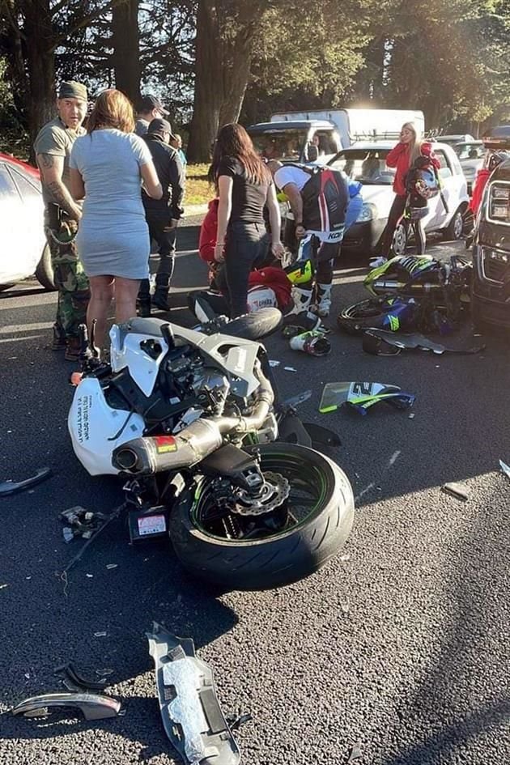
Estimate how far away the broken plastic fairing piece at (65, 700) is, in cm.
232.4
